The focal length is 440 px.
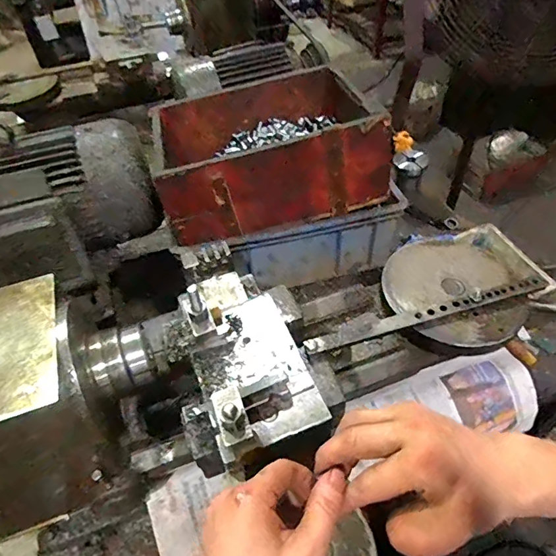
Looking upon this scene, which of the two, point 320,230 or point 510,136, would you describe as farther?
point 510,136

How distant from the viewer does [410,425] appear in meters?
0.273

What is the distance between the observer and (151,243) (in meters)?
0.681

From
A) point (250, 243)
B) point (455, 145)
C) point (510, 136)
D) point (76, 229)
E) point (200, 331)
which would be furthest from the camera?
point (455, 145)

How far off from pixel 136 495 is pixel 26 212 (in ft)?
1.262

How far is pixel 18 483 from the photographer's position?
41.9 centimetres

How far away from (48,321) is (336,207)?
18.47 inches

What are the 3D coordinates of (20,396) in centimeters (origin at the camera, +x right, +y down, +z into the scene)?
(-20.8, 9.6, 35.8)

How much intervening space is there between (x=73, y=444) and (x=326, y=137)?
0.492 m

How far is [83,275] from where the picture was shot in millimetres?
641

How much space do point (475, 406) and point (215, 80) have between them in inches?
30.95

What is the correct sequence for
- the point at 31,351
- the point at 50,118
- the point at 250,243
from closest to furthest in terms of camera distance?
1. the point at 31,351
2. the point at 250,243
3. the point at 50,118

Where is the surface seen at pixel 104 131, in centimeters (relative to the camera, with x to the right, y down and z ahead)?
(-26.0, -22.0, 66.4)

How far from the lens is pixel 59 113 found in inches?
48.08

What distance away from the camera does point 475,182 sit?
7.102 feet

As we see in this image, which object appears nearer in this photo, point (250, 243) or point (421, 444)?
point (421, 444)

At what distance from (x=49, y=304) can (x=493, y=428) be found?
58.3 cm

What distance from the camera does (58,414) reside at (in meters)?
0.374

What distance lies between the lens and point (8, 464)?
0.397 metres

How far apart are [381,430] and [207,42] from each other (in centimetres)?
119.9

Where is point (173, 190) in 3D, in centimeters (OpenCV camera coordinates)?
(-15.1, -12.6, 63.9)

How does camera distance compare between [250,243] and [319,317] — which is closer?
[319,317]

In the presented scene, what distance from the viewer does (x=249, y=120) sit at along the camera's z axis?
2.695ft
